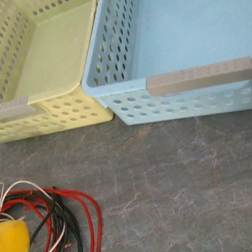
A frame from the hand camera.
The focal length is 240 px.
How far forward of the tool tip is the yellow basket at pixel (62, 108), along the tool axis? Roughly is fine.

approx. 19 cm

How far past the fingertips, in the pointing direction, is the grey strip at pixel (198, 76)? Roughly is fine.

approx. 11 cm

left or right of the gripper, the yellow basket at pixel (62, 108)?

left

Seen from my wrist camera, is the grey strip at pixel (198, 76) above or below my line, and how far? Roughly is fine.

4 cm up

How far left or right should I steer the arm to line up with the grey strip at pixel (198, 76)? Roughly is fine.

4 cm right

